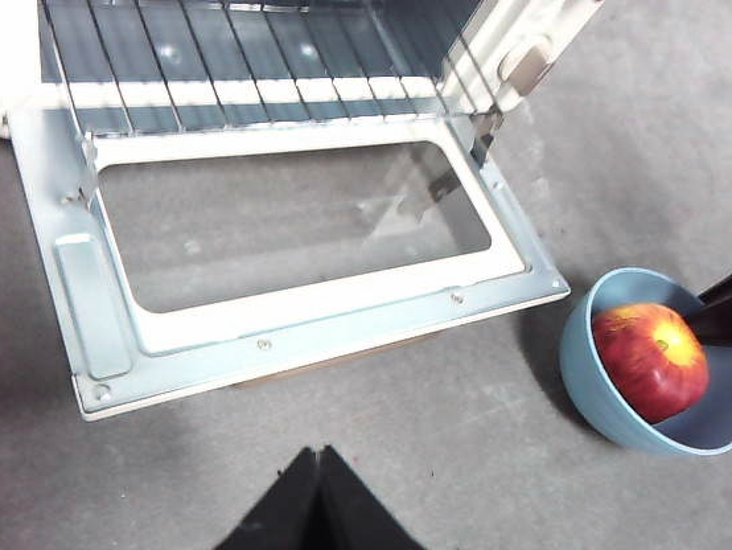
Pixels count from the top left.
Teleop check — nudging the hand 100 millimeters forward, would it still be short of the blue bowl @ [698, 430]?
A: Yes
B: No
A: Yes
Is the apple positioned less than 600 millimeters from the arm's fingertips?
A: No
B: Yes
B: Yes
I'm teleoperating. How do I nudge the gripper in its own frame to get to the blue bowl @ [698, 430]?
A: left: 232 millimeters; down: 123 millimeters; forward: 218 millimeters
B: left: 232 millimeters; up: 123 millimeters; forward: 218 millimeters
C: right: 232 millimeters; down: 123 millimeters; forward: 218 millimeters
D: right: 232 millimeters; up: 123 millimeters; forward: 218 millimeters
C: right: 232 millimeters; down: 123 millimeters; forward: 218 millimeters
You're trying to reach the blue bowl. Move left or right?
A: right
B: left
A: right
